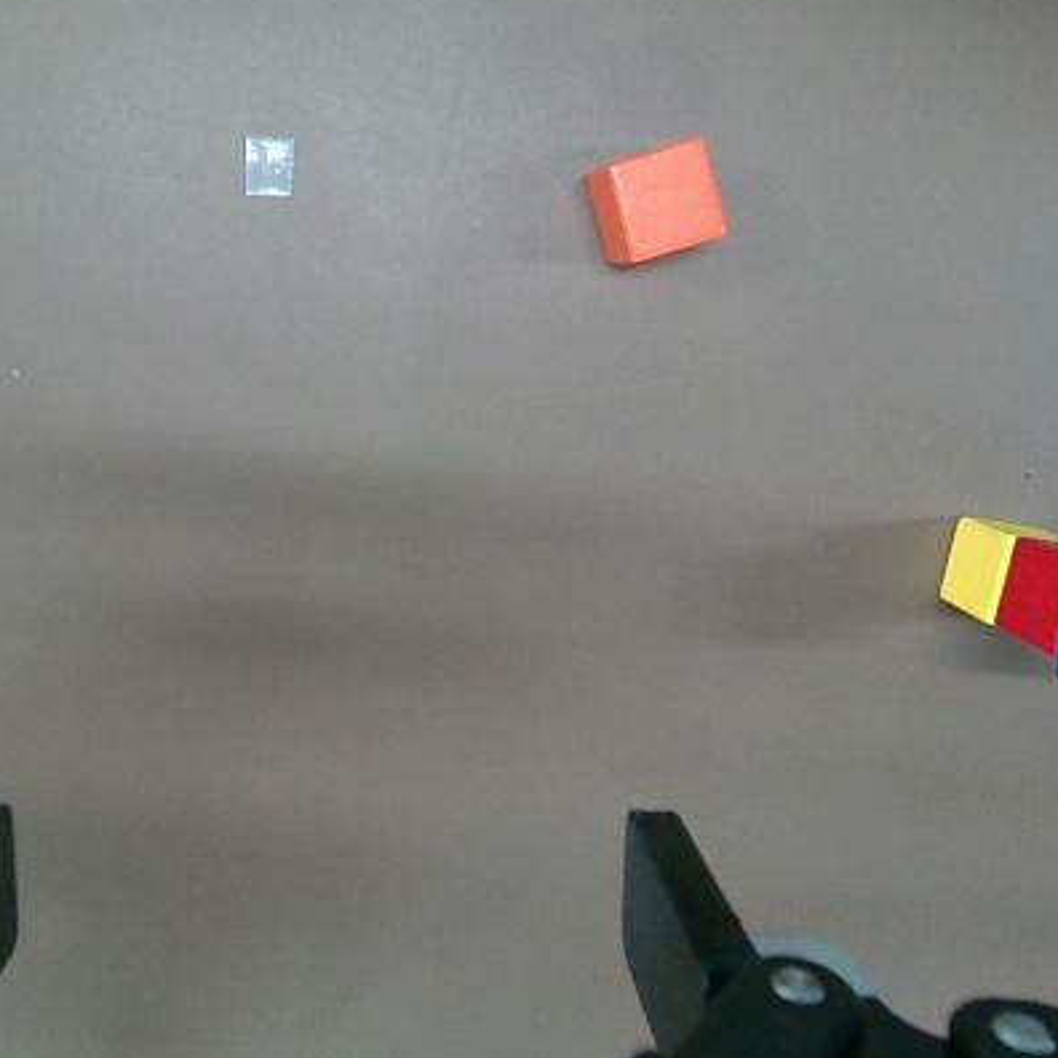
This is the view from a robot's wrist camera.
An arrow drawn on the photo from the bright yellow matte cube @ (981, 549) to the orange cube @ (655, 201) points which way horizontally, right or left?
left

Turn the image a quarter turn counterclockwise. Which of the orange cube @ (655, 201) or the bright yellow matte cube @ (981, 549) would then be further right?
the bright yellow matte cube

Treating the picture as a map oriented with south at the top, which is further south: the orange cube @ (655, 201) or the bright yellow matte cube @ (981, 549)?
the orange cube

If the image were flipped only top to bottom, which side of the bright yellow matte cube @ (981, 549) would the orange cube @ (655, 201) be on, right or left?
left

